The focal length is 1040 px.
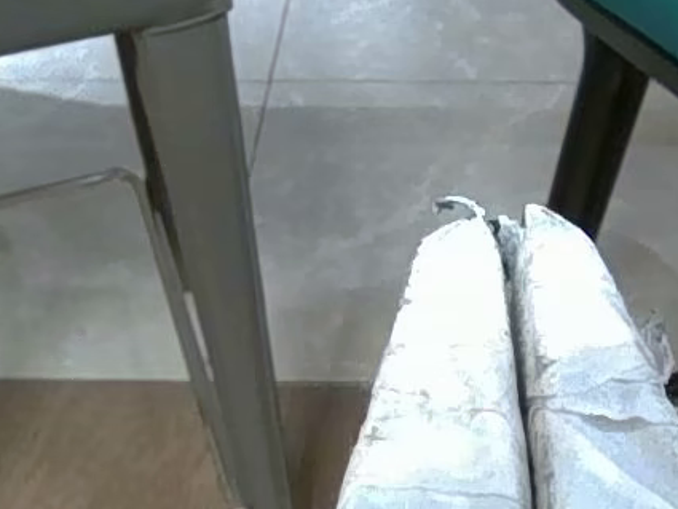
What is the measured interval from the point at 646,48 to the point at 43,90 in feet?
3.972

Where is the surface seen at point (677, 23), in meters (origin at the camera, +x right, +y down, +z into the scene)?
(0.144, -0.098, 0.436)

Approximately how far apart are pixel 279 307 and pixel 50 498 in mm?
328

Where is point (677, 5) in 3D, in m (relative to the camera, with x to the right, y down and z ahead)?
(0.142, -0.104, 0.432)

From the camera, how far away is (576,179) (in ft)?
2.109

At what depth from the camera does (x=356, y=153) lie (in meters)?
1.382

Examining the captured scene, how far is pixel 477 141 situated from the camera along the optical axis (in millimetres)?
1398

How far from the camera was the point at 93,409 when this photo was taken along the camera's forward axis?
1045 millimetres

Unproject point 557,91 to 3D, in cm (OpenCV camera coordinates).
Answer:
(31.5, -23.2, 148.5)

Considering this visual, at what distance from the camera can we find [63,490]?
969 millimetres

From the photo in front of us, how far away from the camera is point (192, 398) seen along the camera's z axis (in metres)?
1.054

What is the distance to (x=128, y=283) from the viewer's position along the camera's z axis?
119.5 cm

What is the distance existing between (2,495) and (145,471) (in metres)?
0.131

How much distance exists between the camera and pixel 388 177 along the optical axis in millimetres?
1340

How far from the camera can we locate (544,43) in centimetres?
159.1

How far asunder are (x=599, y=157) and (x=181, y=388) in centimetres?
57.9
